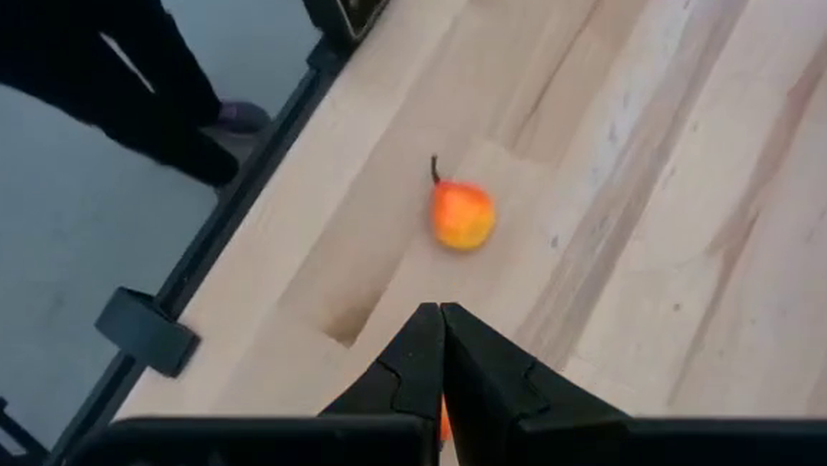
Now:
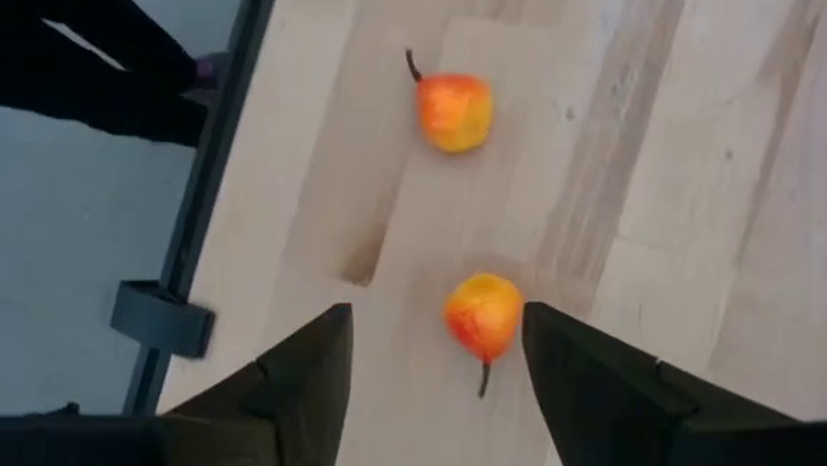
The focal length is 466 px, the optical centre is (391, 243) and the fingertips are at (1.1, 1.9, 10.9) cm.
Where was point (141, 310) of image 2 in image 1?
[130, 316]
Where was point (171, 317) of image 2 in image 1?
[158, 330]
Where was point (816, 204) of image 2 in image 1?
[738, 366]
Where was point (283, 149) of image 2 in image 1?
[304, 209]
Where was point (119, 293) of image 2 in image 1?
[114, 297]
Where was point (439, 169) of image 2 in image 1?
[437, 259]
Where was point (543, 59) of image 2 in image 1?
[541, 192]
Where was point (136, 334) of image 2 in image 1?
[118, 339]
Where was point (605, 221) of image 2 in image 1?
[567, 337]
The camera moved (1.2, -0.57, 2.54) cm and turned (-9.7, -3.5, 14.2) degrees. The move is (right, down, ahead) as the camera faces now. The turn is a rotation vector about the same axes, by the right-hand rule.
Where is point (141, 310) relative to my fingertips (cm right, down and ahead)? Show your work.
Same point in image 1: (130, 316)
Lens distortion: small
Corrected for the turn = (130, 316) rotated by (9.7, 3.5, -14.2) degrees = (186, 291)
Parallax in x = 186 - 141 = 45 px
Pixels from centre = 186 - 391 = -205 px
Depth = (focal length × move right - pixels from centre × move ahead) / parallax = (466 × 1.2 - (-205) × 2.54) / 45 = (559.2 - (-520.7)) / 45 = 1079.9 / 45 = 24.0 cm
Right of the camera = (x - centre x) × depth / focal length = (141 - 391) × 24.0 / 466 = -12.9 cm
Down from the camera = (y - centre y) × depth / focal length = (310 - 243) × 24.0 / 466 = 3.5 cm
Offset = (right, down, depth) - fingertips = (-12.9, 3.5, 24.0) - (1.1, 1.9, 10.9) = (-14.0, 1.6, 13.1) cm
Is that point where the fingertips would close? no
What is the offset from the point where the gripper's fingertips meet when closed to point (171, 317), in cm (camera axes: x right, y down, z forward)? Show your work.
Same point in image 1: (158, 330)
Lens distortion: small
Corrected for the turn = (158, 330) rotated by (9.7, 3.5, -14.2) degrees = (215, 298)
Parallax in x = 215 - 171 = 44 px
Pixels from centre = 215 - 391 = -176 px
Depth = (focal length × move right - pixels from centre × move ahead) / parallax = (466 × 1.2 - (-176) × 2.54) / 44 = (559.2 - (-447.04)) / 44 = 1006.24 / 44 = 22.9 cm
Right of the camera = (x - centre x) × depth / focal length = (171 - 391) × 22.9 / 466 = -10.8 cm
Down from the camera = (y - centre y) × depth / focal length = (317 - 243) × 22.9 / 466 = 3.6 cm
Offset = (right, down, depth) - fingertips = (-10.8, 3.6, 22.9) - (1.1, 1.9, 10.9) = (-11.9, 1.7, 12.0) cm
Is that point where the fingertips would close? no
